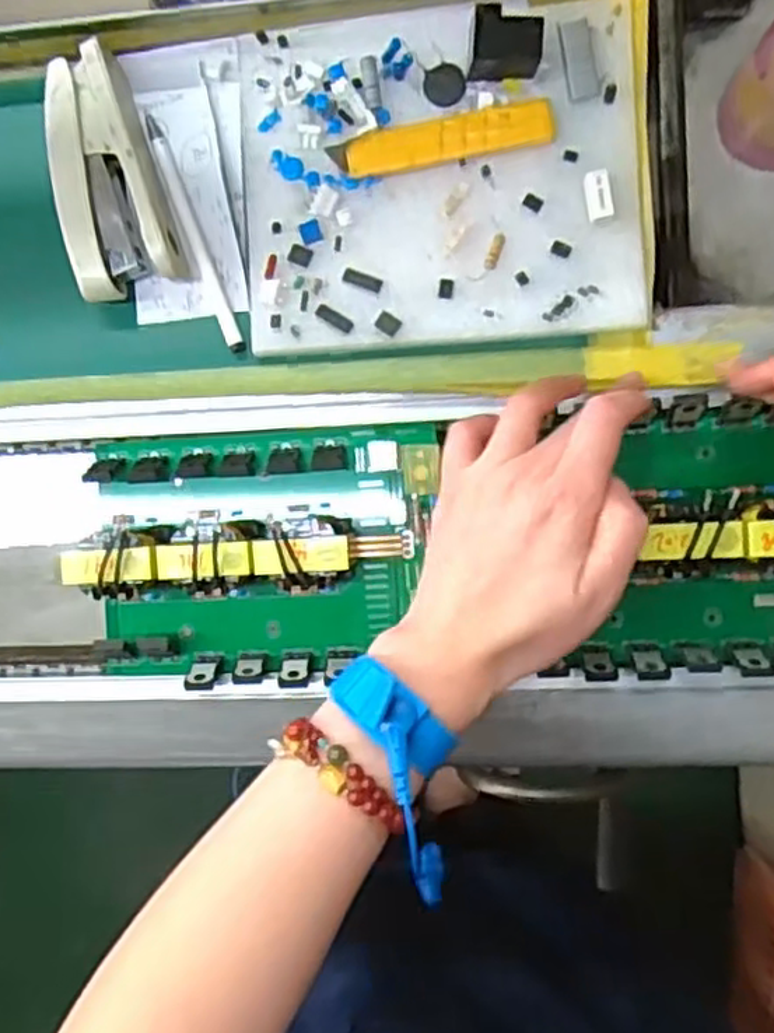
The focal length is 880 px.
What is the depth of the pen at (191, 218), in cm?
43.8
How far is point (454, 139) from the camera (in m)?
0.408
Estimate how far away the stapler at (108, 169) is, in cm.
43.1
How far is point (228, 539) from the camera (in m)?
0.397
